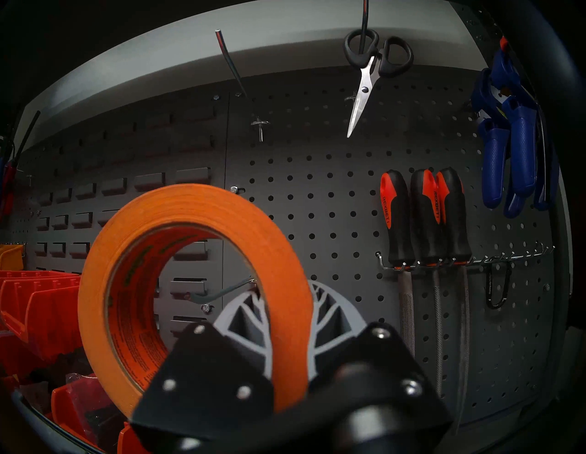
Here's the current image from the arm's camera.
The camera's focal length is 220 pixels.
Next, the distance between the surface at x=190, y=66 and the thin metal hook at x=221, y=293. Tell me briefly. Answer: Looks like 52.9 cm.
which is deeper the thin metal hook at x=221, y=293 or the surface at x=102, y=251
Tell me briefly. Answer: The more distant is the thin metal hook at x=221, y=293.
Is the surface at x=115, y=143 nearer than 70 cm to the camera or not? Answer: Yes.
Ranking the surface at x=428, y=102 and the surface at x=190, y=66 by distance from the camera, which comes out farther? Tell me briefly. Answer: The surface at x=190, y=66 is further away.
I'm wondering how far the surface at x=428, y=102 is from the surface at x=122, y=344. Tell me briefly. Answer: Best guess: 39.5 cm.
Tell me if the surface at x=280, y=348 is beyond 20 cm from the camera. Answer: No.
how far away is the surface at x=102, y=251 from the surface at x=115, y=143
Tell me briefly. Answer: Close to 35.7 cm.
